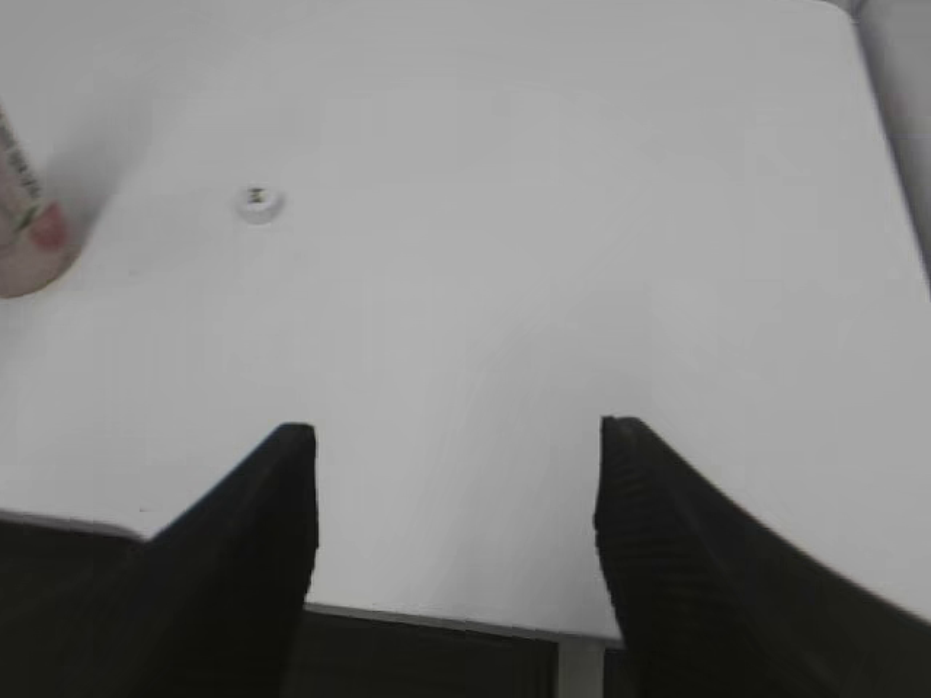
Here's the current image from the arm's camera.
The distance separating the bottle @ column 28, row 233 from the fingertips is thirty-eight centimetres.
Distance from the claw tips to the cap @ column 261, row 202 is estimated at forty centimetres.
